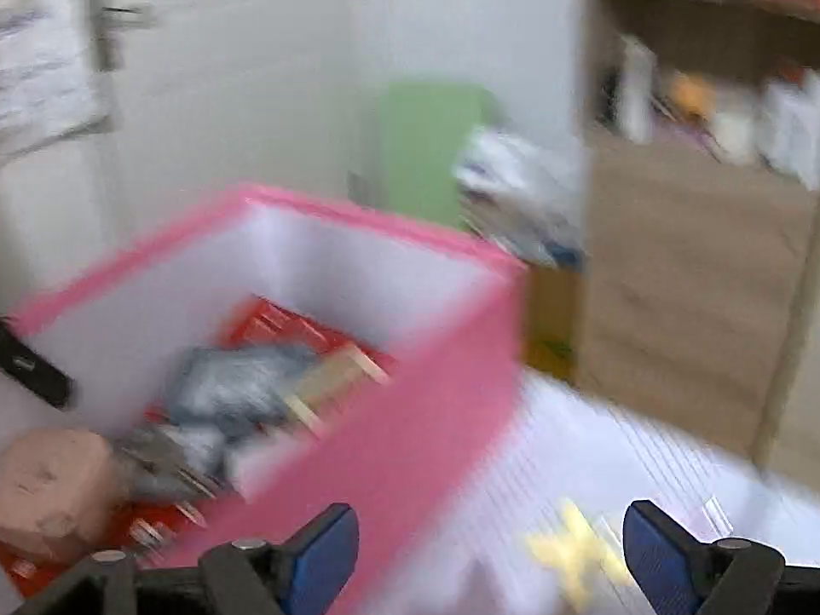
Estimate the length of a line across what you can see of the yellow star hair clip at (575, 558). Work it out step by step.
Physical size ≈ 2.8 cm
Edges: (557, 573), (603, 537)
Size in pixels = √((603 - 557)² + (573 - 537)²) = 58 px
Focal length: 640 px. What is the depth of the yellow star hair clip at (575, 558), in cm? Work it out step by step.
Distance = focal length · physical size / size in pixels = 640 · 2.8 / 58 = 30.9 cm
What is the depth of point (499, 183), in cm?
136.5
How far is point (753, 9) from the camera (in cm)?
98.0
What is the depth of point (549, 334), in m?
1.551
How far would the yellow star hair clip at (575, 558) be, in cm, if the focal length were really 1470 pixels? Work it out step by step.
Distance = focal length · physical size / size in pixels = 1470 · 2.8 / 58 = 71.0 cm
